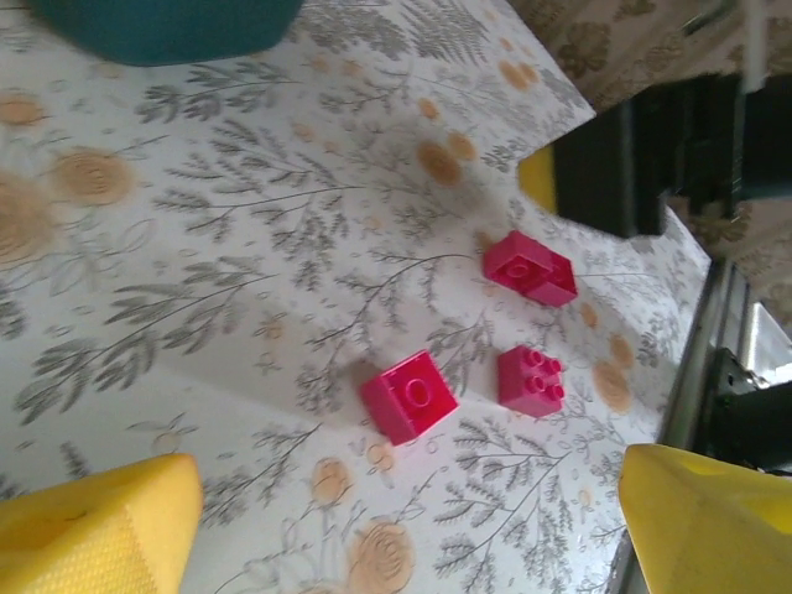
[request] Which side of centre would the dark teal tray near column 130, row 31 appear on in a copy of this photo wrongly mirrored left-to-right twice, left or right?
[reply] left
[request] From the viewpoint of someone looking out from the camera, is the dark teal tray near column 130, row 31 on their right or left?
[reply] left
